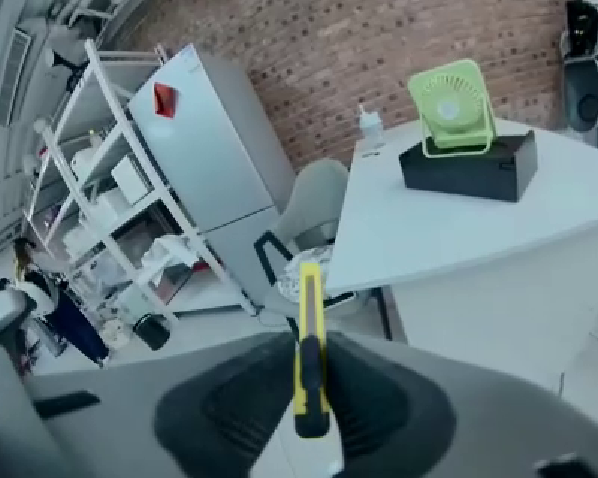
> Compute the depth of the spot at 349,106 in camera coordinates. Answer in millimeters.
1299mm
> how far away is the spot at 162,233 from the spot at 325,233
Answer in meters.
1.78m
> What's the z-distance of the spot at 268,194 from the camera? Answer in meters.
1.09m
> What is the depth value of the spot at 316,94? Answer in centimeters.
130cm
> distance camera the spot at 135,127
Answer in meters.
1.04m
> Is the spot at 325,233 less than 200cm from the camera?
yes
